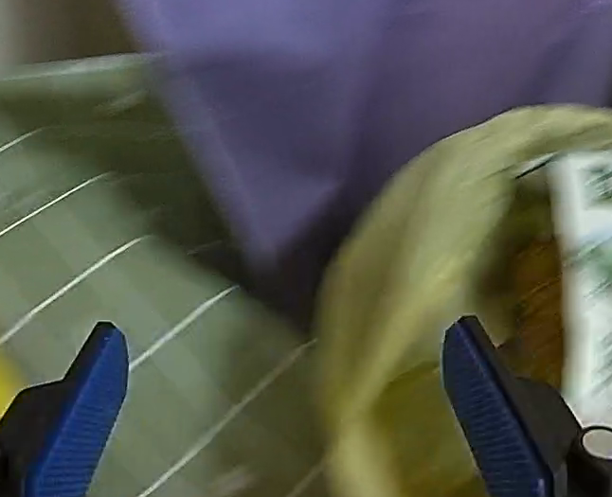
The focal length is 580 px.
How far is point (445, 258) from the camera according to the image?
0.209 meters

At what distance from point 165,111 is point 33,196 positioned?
3.68 inches

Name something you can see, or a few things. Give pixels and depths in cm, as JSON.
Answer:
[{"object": "bag", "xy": [384, 334], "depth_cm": 19.8}]

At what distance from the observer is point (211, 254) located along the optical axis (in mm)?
310

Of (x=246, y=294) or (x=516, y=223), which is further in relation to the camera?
(x=246, y=294)

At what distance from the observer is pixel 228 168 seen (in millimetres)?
279

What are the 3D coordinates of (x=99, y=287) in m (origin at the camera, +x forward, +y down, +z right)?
(0.278, 0.021, -0.103)

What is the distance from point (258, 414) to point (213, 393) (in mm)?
24

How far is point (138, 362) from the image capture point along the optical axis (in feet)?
0.879

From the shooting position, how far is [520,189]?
238 millimetres

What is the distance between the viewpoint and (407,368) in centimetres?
19.5

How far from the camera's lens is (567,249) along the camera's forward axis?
0.193 m

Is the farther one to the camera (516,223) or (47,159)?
(47,159)

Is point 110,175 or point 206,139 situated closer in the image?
point 206,139

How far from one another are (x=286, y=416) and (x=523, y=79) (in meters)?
0.395

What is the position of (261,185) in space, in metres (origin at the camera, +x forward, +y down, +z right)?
(0.290, -0.032, -0.023)

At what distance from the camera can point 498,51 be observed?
42.3 cm

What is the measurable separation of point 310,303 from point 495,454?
0.231 m
